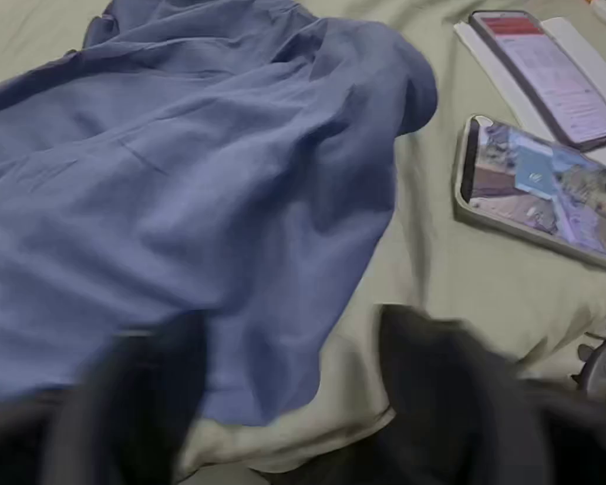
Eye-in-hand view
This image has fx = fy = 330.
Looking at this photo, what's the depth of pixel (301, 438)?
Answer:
Depth: 13cm.
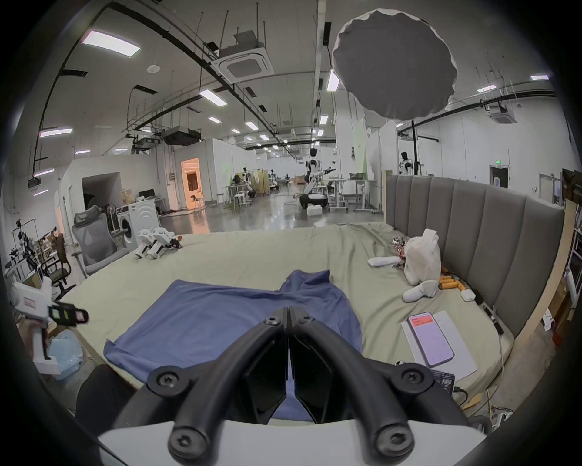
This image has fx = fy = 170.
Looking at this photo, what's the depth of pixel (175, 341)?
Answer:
Depth: 33cm.
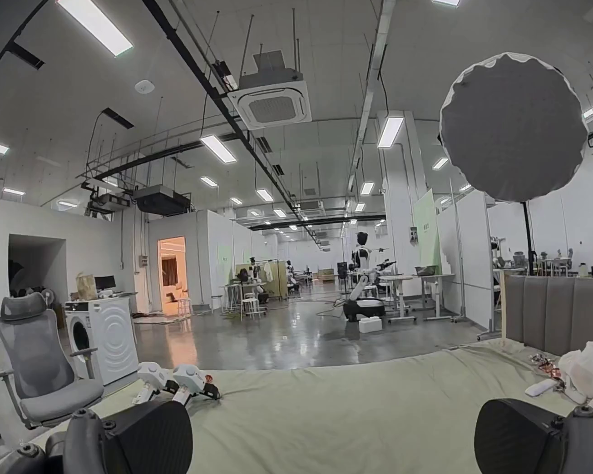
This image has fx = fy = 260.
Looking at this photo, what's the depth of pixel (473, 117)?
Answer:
Depth: 102cm.
